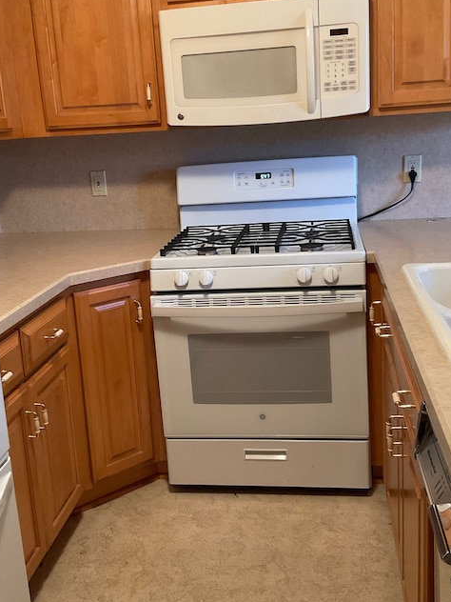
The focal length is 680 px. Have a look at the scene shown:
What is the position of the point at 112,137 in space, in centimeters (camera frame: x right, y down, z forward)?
(-47, -69, 283)

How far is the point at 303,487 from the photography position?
8.12 ft

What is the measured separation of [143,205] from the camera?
9.52ft

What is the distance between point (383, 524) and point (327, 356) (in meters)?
0.57

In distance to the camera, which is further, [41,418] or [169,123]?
[169,123]

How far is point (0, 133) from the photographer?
2.44 m

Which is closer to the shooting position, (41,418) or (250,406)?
(41,418)

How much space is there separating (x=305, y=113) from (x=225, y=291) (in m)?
0.68

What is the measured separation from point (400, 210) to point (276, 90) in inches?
30.3

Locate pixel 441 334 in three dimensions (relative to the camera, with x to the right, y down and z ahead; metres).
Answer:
(0.42, 0.06, 1.33)

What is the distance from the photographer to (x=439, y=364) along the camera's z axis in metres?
1.22

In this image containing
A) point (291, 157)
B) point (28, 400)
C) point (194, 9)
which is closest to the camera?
point (28, 400)

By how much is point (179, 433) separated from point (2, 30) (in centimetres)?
160

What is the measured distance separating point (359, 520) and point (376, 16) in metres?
1.71

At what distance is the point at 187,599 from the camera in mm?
1999

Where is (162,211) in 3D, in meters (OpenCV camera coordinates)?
(-0.27, -0.38, 2.90)

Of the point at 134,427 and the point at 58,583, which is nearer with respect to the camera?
the point at 58,583

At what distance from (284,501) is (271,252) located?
2.95 feet

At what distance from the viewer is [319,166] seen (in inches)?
103

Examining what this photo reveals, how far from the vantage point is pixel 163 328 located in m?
2.37

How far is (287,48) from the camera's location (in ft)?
7.54

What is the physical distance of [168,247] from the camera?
7.87ft

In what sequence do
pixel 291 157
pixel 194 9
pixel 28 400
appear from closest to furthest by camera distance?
pixel 28 400 → pixel 194 9 → pixel 291 157
